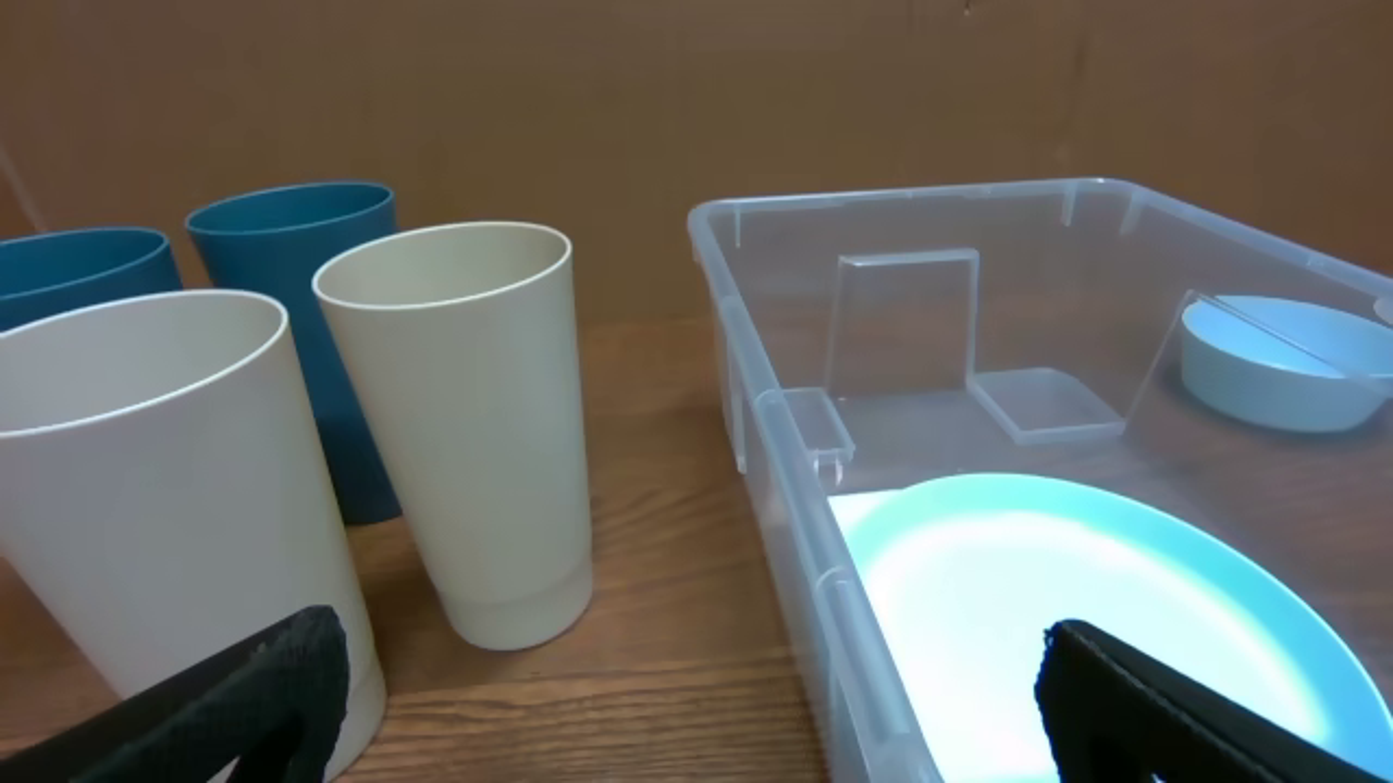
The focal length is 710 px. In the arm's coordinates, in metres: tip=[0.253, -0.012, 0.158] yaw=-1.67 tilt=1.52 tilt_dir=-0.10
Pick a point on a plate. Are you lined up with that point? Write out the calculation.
Plate: at (1045, 588)
Going straight down, the gripper lands: below the image
Gap right in the image ≈ 0.147 m
Gap up in the image ≈ 0.159 m
Image right, in the arm's axes = (cos(yaw), sin(yaw)) = (cos(-1.67), sin(-1.67)) = (-0.099, -0.995)
Image up, in the arm's axes = (-sin(yaw), cos(yaw)) = (0.995, -0.099)
Move = gap right · image right + gap up · image up = 0.147 · (-0.099, -0.995) + 0.159 · (0.995, -0.099) = (0.144, -0.162) m
Goal = tip + move = (0.253, -0.012) + (0.144, -0.162) = (0.397, -0.174) m
Length of the move = √(0.144² + (-0.162)²) = 0.217 m
Lined up (within 0.02 m)? 0.217 ≥ 0.02, so no
